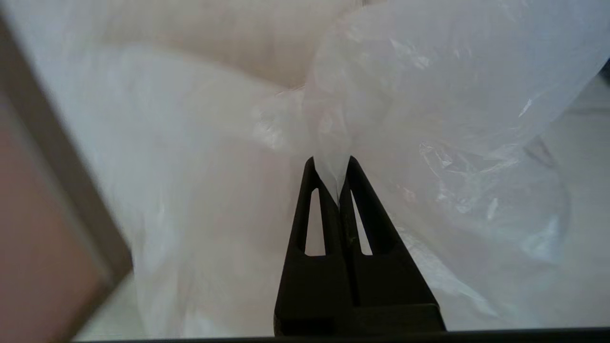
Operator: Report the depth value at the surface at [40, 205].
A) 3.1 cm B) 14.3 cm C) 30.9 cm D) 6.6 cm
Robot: C
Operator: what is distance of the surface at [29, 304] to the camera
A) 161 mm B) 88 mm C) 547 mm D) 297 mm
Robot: D
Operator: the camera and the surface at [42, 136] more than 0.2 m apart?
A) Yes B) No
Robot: A
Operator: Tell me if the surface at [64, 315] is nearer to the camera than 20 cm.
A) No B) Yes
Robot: A
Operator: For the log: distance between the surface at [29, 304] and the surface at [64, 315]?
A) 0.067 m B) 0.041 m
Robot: B
